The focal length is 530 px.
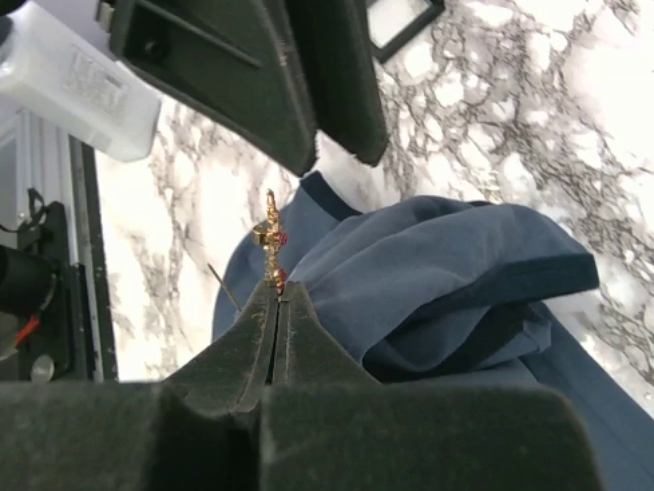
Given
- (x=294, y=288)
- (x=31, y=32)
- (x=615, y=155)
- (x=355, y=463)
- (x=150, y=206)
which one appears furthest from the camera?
(x=150, y=206)

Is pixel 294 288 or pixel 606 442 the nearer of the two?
pixel 294 288

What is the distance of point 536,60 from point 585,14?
0.046 meters

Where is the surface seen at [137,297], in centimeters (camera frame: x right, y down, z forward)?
(-17.6, 4.8, 48.1)

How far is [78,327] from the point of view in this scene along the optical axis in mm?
500

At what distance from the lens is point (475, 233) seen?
10.11 inches

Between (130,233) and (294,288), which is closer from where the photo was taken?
(294,288)

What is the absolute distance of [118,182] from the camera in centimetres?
54.5

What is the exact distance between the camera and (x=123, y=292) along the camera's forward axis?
491mm

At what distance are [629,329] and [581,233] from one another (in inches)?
2.47

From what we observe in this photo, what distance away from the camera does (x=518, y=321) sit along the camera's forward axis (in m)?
0.285

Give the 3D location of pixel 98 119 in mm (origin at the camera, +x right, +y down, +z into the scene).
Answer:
(-216, -119, 481)

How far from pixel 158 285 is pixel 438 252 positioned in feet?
1.021

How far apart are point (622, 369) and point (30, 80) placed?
47.1 centimetres

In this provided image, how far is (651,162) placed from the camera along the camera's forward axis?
32.5 cm

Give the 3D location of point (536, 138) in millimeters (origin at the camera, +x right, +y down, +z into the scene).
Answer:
(143, -73, 361)

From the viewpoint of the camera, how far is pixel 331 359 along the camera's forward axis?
90 millimetres

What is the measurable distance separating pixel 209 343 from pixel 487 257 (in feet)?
0.844

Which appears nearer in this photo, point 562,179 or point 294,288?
point 294,288

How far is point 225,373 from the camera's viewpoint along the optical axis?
8.4 cm

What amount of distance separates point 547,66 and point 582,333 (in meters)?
0.188

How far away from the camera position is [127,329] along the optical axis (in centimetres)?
47.4

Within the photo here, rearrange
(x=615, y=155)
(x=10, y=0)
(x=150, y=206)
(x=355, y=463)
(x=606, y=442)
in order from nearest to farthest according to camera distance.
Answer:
(x=355, y=463)
(x=10, y=0)
(x=606, y=442)
(x=615, y=155)
(x=150, y=206)
